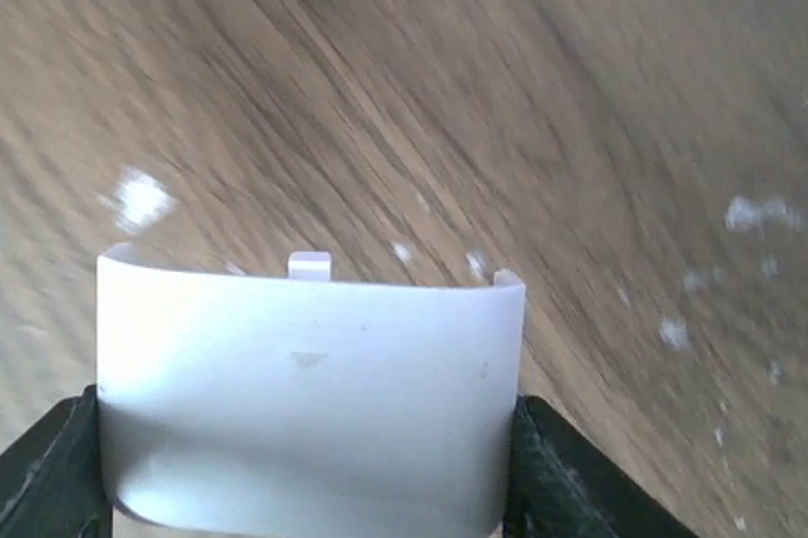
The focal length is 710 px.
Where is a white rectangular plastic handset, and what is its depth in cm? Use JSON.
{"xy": [305, 403], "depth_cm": 8.6}
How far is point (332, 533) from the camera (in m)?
0.088
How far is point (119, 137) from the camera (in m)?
0.241
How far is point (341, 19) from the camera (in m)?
0.240
